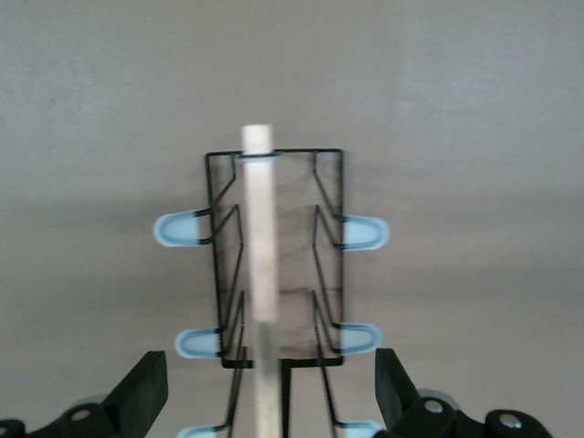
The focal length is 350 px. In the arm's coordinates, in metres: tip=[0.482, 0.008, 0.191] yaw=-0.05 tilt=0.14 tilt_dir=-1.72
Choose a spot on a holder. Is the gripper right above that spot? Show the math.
Holder: at (343, 274)
Where the gripper would land: (287, 239)
Error right in the image ≈ 0.057 m
Error up in the image ≈ -0.038 m
Image right, in the arm's axes = (cos(yaw), sin(yaw)) = (cos(-0.05), sin(-0.05)) = (0.999, -0.050)
Image up, in the arm's axes = (-sin(yaw), cos(yaw)) = (0.050, 0.999)
Move = error right × image right + error up × image up = 0.057 × (0.999, -0.050) + (-0.038) × (0.050, 0.999) = (0.055, -0.041) m
New position = tip + move = (0.482, 0.008) + (0.055, -0.041) = (0.537, -0.033) m
Length of the move = √(0.055² + (-0.041)²) = 0.069 m
Lined up (within 0.02 m)? 0.069 ≥ 0.02, so no
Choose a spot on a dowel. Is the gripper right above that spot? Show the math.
Dowel: at (261, 274)
Where the gripper would land: (287, 239)
Error right in the image ≈ -0.013 m
Error up in the image ≈ 0.011 m, ignoring height (the point only appears below the landing spot because of the viewpoint)
Image right, in the arm's axes = (cos(yaw), sin(yaw)) = (cos(-0.05), sin(-0.05)) = (0.999, -0.050)
Image up, in the arm's axes = (-sin(yaw), cos(yaw)) = (0.050, 0.999)
Move = error right × image right + error up × image up = -0.013 × (0.999, -0.050) + 0.011 × (0.050, 0.999) = (-0.012, 0.012) m
New position = tip + move = (0.482, 0.008) + (-0.012, 0.012) = (0.470, 0.020) m
Length of the move = √((-0.012)² + 0.012²) = 0.017 m
Lined up (within 0.02 m)? 0.017 < 0.02, so yes
